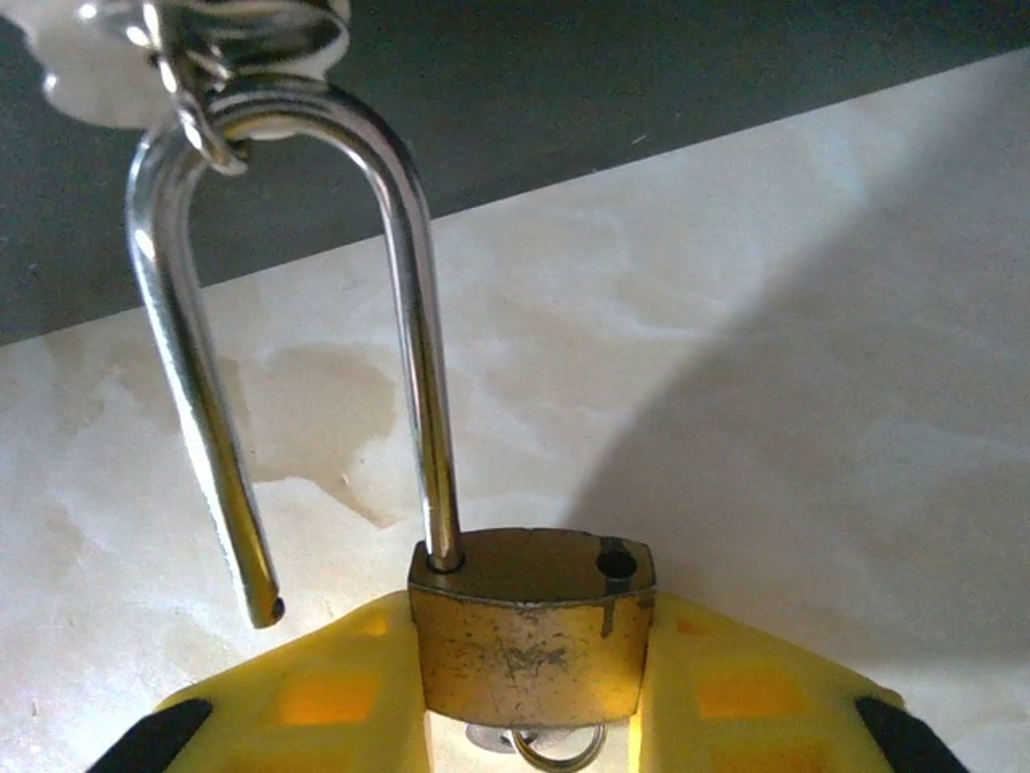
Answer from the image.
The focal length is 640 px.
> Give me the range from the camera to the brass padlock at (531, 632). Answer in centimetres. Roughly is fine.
about 8 cm
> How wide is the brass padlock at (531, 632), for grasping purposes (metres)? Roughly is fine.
about 0.03 m
